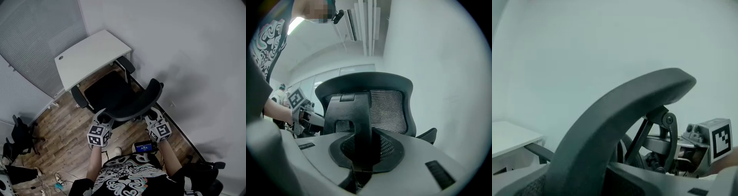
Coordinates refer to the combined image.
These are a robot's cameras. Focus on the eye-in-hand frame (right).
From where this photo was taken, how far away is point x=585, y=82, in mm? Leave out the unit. 709
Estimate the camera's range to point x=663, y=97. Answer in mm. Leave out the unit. 88
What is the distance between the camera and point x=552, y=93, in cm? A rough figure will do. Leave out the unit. 70
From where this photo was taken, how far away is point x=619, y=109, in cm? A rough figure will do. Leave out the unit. 8
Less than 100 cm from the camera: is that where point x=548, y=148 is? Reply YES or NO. YES
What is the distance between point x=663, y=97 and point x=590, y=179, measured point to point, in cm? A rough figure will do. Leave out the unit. 9
